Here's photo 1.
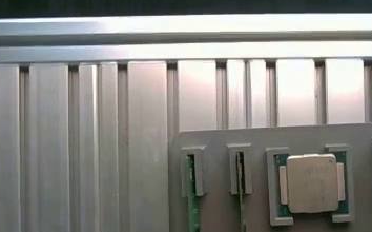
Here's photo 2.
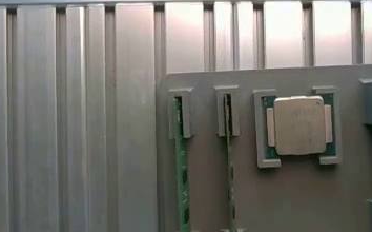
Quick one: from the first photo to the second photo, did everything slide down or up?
up
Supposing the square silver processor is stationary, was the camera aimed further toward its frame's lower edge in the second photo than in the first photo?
yes
